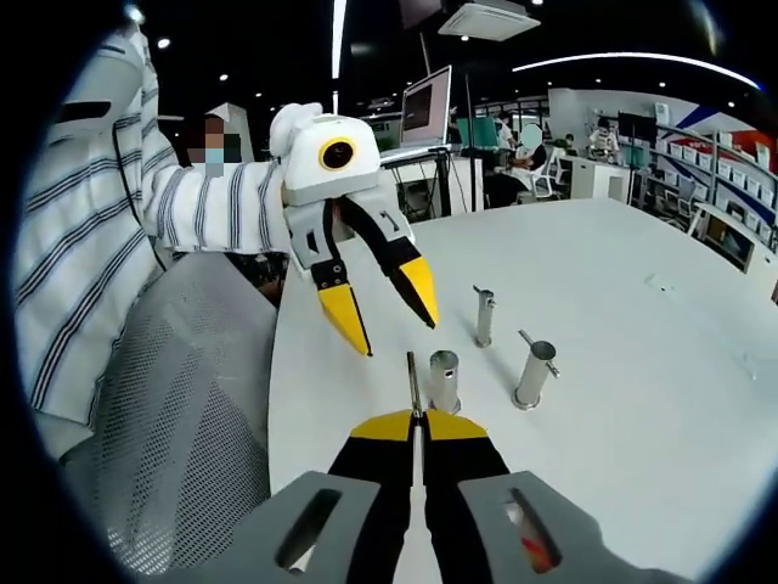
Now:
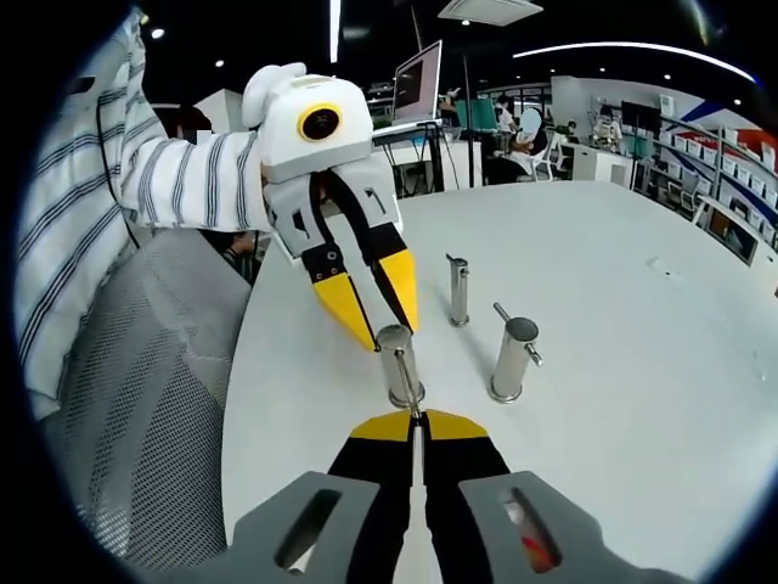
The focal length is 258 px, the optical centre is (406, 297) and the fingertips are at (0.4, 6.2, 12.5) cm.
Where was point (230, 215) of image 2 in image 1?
[253, 238]
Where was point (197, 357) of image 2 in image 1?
[230, 377]
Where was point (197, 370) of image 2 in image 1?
[231, 390]
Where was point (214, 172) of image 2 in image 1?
[236, 198]
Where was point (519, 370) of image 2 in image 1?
[539, 383]
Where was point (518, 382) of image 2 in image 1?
[537, 393]
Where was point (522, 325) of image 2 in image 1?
[543, 347]
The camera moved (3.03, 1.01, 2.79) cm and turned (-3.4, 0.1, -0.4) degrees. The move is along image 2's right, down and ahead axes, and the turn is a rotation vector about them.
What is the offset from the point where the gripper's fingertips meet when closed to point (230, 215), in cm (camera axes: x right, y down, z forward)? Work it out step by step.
Match in image 1: (253, 238)
Lens distortion: too large to triangulate
Depth: about 19.9 cm
Right of the camera: about -17.1 cm
Down from the camera: about -7.9 cm
Offset = (right, down, depth) - fingertips = (-17.1, -7.9, 19.9) - (0.4, 6.2, 12.5) = (-17.5, -14.1, 7.4) cm
Between the fingers? no
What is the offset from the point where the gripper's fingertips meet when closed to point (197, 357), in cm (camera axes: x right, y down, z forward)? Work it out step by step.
Match in image 1: (230, 377)
Lens distortion: too large to triangulate
Depth: about 21.1 cm
Right of the camera: about -23.3 cm
Down from the camera: about 6.7 cm
Offset = (right, down, depth) - fingertips = (-23.3, 6.7, 21.1) - (0.4, 6.2, 12.5) = (-23.7, 0.5, 8.6) cm
Between the fingers? no
